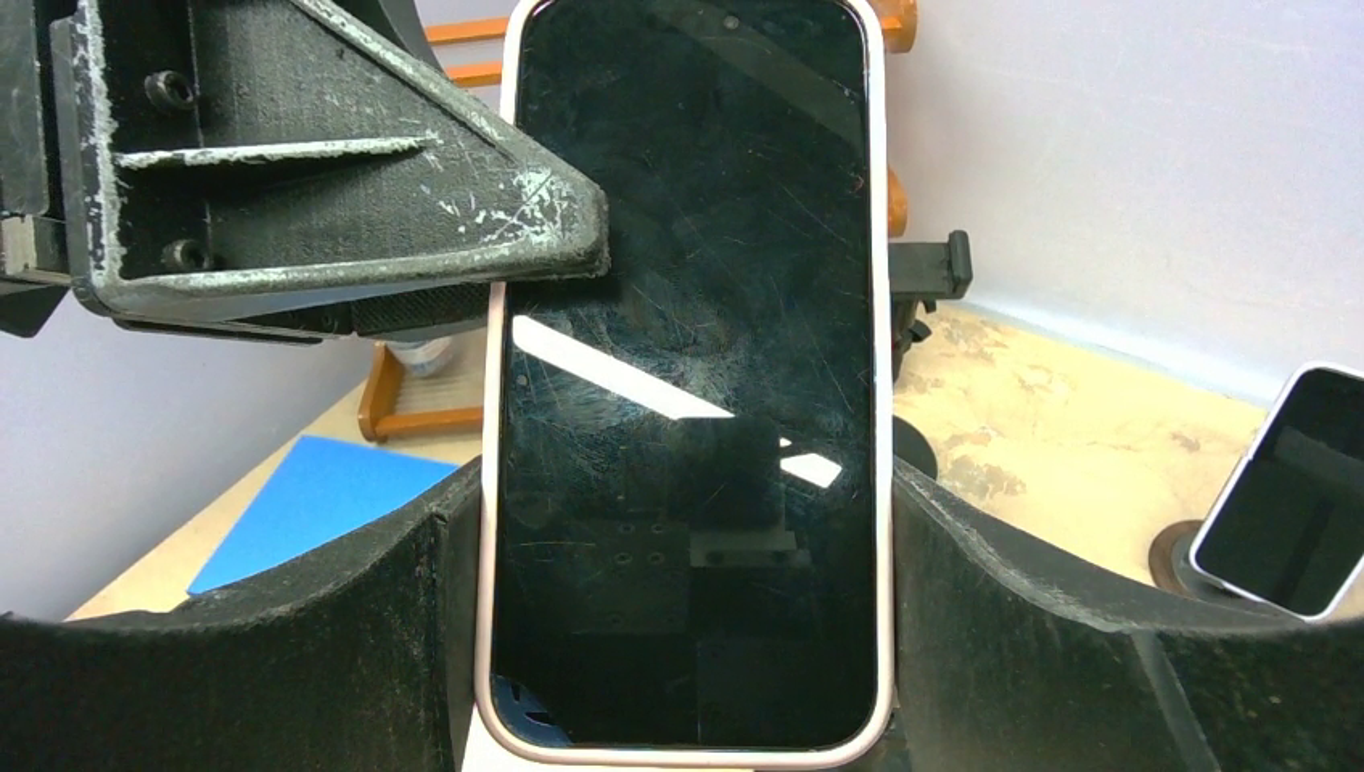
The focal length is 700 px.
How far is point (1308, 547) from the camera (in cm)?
41.7
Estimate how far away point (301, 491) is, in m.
0.602
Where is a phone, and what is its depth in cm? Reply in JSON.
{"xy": [684, 639], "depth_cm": 12.3}
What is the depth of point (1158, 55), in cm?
49.4
